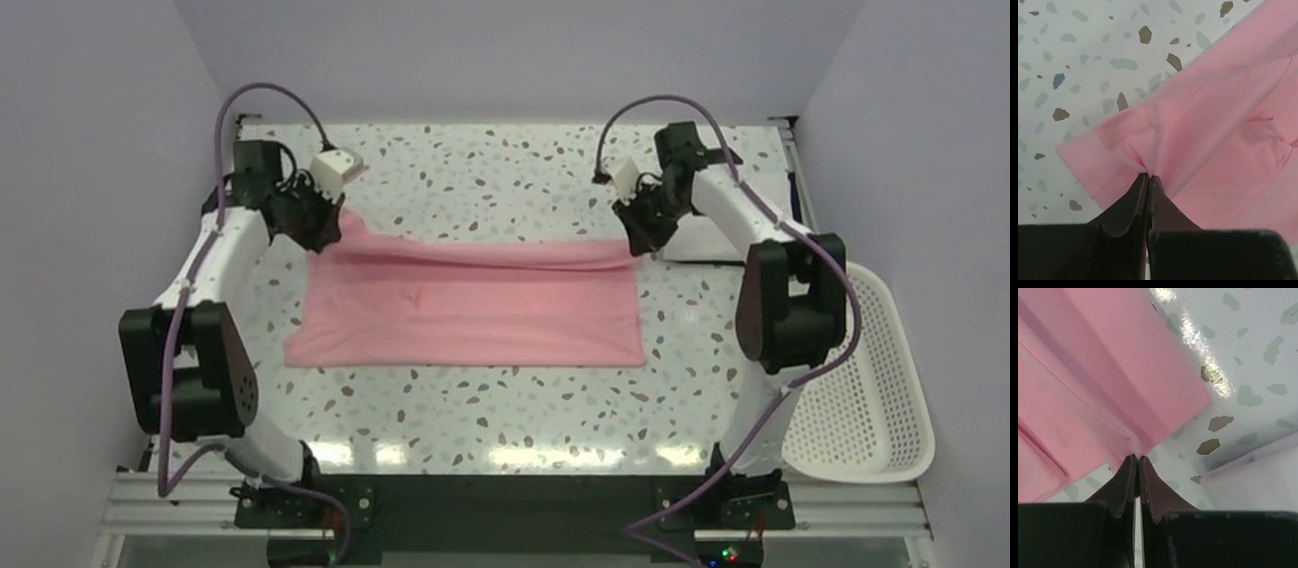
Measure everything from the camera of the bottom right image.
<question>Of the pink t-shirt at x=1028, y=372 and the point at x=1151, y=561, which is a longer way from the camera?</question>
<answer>pink t-shirt at x=1028, y=372</answer>
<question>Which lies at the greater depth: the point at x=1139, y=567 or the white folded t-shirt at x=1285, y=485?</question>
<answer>point at x=1139, y=567</answer>
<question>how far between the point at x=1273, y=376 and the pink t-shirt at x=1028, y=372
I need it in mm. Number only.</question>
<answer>186</answer>
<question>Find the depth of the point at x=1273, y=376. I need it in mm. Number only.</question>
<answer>190</answer>
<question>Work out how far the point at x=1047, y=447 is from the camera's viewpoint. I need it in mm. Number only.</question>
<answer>208</answer>
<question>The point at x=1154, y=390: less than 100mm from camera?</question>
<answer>no</answer>
